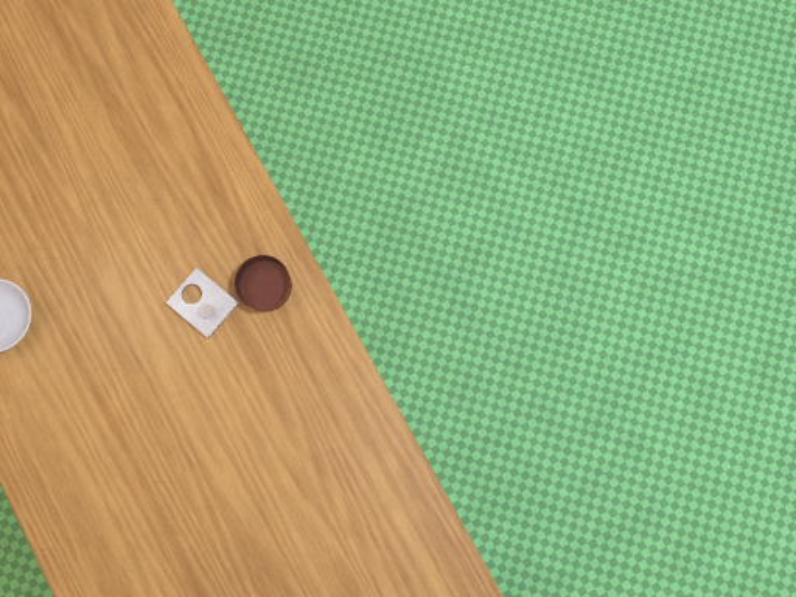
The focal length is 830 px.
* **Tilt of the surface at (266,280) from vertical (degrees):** 90
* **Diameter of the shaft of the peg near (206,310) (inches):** 0.8
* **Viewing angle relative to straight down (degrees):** 9
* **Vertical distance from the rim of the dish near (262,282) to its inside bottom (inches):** 1.1
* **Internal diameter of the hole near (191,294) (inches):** 1.1
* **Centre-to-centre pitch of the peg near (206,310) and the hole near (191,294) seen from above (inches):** 1.3
